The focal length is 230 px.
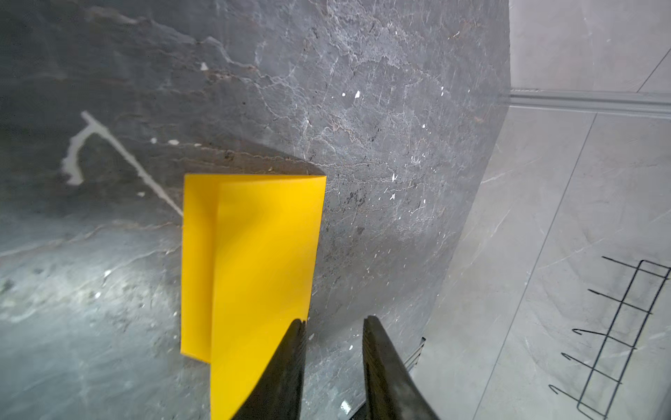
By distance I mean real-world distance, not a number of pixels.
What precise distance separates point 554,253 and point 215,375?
0.785 metres

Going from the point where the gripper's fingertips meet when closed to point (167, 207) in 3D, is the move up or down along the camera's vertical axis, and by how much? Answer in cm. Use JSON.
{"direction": "up", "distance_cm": 4.7}

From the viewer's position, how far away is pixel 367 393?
8.7cm

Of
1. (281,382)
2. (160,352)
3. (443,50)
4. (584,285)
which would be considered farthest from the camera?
(584,285)

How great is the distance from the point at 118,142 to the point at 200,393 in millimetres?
157

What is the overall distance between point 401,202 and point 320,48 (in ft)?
0.670

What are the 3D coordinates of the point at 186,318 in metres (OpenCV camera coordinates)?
(-0.077, 0.058, 0.123)

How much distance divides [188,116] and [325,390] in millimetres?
333

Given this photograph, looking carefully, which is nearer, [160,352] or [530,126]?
[160,352]

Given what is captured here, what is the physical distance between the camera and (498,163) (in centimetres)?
68.6

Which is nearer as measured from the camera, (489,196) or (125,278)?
(125,278)

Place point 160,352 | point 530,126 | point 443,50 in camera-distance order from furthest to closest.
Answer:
point 530,126, point 443,50, point 160,352

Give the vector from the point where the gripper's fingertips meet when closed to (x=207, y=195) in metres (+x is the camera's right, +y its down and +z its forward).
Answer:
(-0.056, -0.052, 0.011)

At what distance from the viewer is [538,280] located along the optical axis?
1.991 feet

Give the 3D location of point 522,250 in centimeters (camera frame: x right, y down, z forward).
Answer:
(51.0, 13.1, 63.3)

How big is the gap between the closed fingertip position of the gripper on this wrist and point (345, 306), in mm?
193

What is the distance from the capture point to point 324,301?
0.236 meters

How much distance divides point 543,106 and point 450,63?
1.816ft

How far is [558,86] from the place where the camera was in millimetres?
585

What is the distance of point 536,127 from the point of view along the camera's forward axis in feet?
2.104

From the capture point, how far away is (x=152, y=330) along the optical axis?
4.82 inches

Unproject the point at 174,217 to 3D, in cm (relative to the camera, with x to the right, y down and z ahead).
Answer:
(-7.8, 0.8, 11.4)

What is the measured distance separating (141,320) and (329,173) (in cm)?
13.9

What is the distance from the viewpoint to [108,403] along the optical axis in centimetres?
11.7

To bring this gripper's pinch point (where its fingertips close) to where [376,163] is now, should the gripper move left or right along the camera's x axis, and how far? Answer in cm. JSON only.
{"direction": "right", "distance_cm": 4.3}

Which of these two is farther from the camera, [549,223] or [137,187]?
[549,223]

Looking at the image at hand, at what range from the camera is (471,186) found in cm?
58.5
